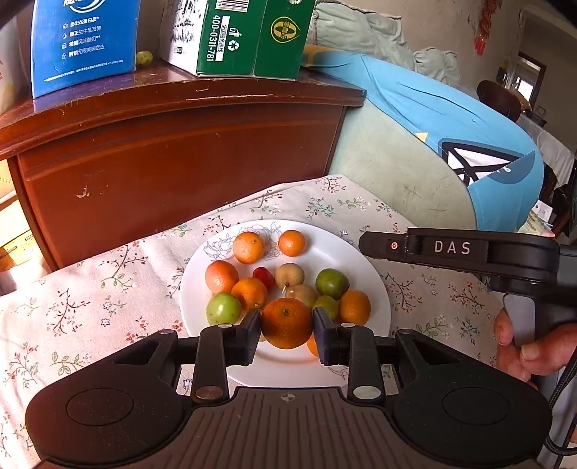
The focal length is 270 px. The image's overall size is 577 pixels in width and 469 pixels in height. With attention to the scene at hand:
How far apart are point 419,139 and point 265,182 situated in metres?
0.231

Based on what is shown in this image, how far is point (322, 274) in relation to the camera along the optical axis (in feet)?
0.834

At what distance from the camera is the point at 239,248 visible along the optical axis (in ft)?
0.862

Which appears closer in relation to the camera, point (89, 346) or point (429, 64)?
point (89, 346)

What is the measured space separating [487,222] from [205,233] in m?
0.361

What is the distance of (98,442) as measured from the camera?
0.034 m

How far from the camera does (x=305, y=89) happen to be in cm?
28.3

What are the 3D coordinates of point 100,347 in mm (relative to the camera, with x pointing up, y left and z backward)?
(-85, 162, -178)

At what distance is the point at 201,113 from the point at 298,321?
22.4cm

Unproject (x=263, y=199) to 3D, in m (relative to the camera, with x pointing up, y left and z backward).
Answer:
(0.068, 0.036, -0.365)

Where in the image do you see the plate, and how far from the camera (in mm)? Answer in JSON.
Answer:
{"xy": [375, 289], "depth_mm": 271}

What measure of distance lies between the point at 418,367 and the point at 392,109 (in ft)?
1.245

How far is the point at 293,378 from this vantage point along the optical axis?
0.192m

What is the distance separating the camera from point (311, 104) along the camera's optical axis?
1.073ft

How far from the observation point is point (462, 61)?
107.7cm

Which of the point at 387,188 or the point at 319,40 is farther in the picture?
the point at 319,40

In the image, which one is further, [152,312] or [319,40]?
[319,40]

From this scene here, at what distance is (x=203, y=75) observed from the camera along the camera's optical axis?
20.5 cm
